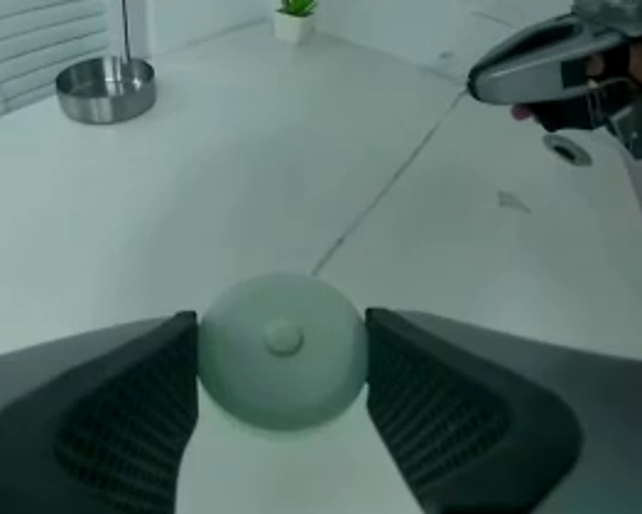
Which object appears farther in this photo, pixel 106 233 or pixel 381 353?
pixel 106 233

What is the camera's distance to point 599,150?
446mm

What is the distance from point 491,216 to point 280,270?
0.195 meters

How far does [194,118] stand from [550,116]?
1.046 feet

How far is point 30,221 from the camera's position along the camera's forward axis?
0.218 m

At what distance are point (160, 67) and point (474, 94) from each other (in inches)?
14.41

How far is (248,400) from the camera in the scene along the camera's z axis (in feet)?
0.337

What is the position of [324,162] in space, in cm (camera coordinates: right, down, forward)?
(0.4, -8.3, 32.5)

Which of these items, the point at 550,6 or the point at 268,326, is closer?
the point at 268,326

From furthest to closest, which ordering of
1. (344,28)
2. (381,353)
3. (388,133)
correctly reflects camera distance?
(344,28) → (388,133) → (381,353)

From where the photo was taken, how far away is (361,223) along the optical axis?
0.937ft

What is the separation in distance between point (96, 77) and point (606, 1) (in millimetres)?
486

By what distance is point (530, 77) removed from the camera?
217mm

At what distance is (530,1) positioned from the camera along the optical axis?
0.396 metres

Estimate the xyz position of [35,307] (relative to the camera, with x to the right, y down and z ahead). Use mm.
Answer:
(-162, 40, 187)

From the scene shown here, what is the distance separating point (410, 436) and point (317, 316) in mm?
40

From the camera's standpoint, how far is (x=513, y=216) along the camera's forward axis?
325 millimetres

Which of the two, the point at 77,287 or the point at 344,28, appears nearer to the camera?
the point at 77,287

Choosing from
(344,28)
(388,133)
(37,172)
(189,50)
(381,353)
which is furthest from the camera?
(344,28)

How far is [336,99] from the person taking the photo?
15.95 inches

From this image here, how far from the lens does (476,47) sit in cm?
47.1

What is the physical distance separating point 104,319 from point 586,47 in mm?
339

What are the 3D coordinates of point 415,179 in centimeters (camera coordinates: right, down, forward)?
(8.7, -6.7, 33.3)
